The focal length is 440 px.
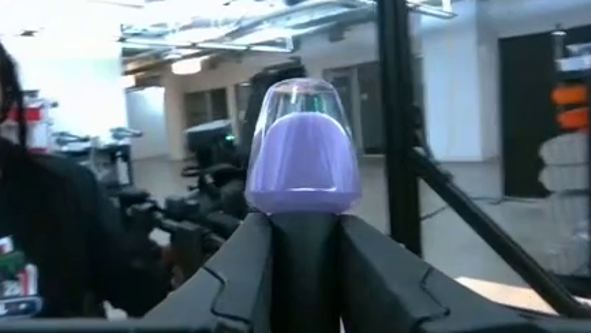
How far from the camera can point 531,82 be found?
3.684 metres

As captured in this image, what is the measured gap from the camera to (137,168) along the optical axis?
4.413m

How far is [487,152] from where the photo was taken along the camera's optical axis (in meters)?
4.656

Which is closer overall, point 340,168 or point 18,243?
point 340,168

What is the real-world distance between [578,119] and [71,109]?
4.143 m

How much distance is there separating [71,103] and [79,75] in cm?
29.6

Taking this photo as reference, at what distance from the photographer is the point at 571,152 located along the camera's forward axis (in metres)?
2.554

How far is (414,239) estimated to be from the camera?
1.872 feet

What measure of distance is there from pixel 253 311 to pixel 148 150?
4.602 m

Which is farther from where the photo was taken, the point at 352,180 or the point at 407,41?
the point at 407,41

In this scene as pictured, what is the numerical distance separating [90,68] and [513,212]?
4.103m

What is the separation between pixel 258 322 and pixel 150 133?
4.590m

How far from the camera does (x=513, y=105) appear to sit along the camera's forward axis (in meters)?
3.761

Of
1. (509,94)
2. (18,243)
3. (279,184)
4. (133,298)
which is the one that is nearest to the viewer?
(279,184)

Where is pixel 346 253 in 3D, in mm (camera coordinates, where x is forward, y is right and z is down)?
(89, 10, 17)

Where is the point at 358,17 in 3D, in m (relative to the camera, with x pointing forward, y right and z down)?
(4.575, 0.636, -1.542)

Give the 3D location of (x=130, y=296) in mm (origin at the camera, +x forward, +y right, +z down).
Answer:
(654, -252, 198)

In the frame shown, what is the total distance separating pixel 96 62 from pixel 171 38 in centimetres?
80.9

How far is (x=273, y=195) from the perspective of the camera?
3.81 inches

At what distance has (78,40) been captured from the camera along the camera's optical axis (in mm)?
4258

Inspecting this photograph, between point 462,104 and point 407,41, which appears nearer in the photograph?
point 407,41

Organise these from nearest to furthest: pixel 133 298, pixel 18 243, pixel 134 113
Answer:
1. pixel 18 243
2. pixel 133 298
3. pixel 134 113

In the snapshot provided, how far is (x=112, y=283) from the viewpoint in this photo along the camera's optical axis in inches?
25.54
